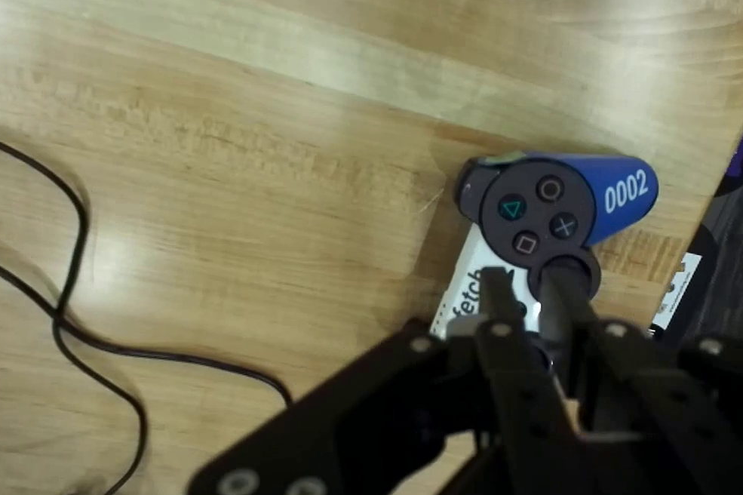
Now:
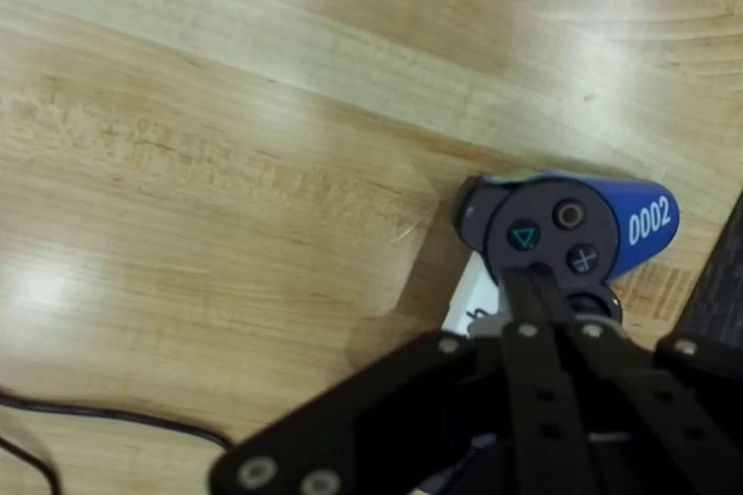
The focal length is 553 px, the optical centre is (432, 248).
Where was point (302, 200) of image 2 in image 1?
[336, 182]
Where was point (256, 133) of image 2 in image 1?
[298, 127]
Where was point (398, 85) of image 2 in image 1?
[415, 83]
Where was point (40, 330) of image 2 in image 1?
[130, 290]
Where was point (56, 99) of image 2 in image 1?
[140, 104]
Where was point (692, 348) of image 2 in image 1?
on the gripper
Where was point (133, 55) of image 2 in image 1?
[199, 66]
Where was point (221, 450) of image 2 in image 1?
[274, 390]
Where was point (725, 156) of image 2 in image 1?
[709, 136]
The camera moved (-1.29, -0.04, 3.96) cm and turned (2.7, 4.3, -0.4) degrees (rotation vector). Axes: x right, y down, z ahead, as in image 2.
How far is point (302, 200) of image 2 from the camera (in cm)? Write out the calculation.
Same point in image 1: (336, 182)
Lens distortion: small
With the camera's turn undone = (336, 182) rotated by (-2.7, -4.3, 0.4) degrees = (294, 207)
Shift in x = 294 − 302 = -8 px, too small to triangulate
Depth by eye ≈ 21.7 cm
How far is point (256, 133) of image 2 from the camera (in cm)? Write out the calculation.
Same point in image 1: (298, 127)
Lens distortion: small
With the camera's turn undone = (298, 127) rotated by (-2.7, -4.3, 0.4) degrees = (255, 151)
Shift in y = 151 − 133 = 18 px
Pixels from centre = 151 − 248 = -97 px
Depth = (focal length × move down − pixels from centre × move ahead) / shift = (553 × (-0.04) − (-97) × 3.96) / 18 = (-22.12 − (-384.12)) / 18 = 362 / 18 = 20.1 cm
